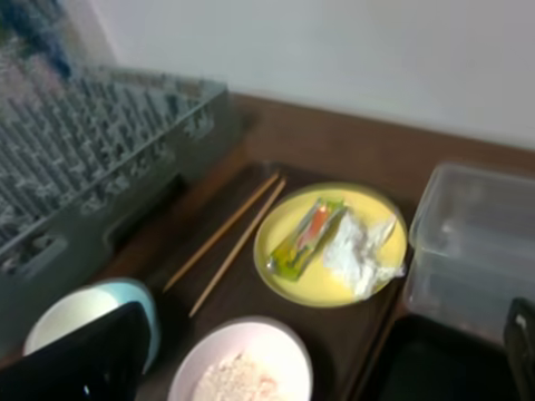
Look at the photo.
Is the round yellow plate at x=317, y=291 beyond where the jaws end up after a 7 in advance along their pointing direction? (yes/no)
yes

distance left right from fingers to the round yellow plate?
0.2 in to the left.

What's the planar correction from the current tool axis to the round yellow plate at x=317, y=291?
0.2 in to the left; 7.7 in down.

